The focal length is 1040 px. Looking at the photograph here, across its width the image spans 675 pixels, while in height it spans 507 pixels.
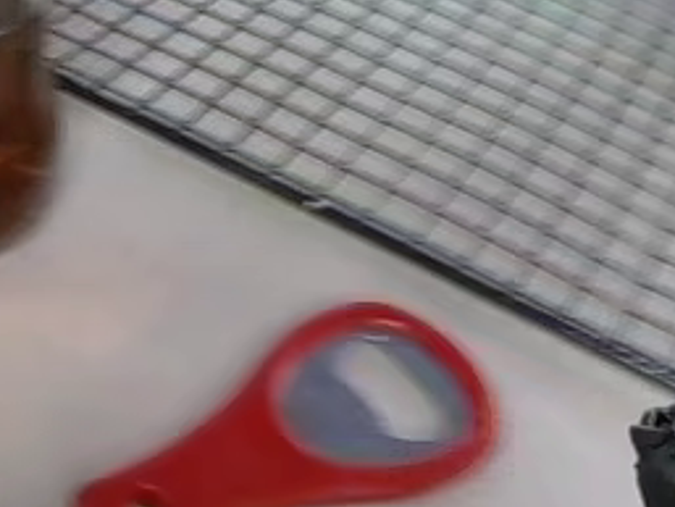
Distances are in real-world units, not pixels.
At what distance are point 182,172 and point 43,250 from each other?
4.1cm

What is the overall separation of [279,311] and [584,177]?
0.10 metres

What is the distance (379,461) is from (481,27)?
0.17 metres

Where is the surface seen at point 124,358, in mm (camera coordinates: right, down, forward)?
(-42, 21, 201)

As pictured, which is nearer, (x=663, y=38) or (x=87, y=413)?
(x=87, y=413)

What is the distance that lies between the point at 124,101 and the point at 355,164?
0.06 metres

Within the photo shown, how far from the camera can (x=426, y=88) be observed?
0.949ft

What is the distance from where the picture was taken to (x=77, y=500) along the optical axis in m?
0.17

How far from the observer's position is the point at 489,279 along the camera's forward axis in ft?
0.79

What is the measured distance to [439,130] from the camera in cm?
27.6

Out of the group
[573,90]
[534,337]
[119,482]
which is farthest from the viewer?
[573,90]

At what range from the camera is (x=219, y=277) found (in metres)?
0.22

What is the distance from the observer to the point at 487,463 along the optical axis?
20.3 centimetres

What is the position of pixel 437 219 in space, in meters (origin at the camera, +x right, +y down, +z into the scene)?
(0.023, -0.008, 0.251)

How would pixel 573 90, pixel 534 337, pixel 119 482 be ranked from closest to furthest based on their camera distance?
pixel 119 482 < pixel 534 337 < pixel 573 90

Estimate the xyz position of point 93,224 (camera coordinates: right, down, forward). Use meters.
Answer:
(-0.053, -0.006, 0.224)

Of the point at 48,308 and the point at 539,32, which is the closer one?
the point at 48,308

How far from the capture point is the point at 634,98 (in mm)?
310

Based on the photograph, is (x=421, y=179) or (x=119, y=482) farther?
(x=421, y=179)

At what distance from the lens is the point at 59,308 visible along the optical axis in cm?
20.5

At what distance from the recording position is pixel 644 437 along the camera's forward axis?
10.5cm

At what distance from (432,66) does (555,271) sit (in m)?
0.08

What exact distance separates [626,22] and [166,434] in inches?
8.53
